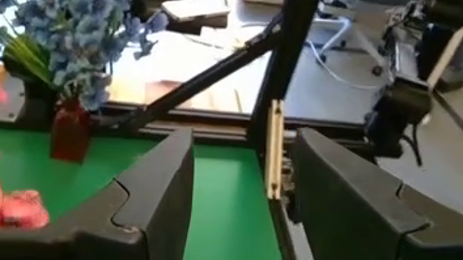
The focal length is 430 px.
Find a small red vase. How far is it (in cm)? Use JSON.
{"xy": [69, 123], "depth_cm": 62.4}
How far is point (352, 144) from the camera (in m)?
0.783
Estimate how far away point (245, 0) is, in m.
3.518
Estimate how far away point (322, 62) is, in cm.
281.9
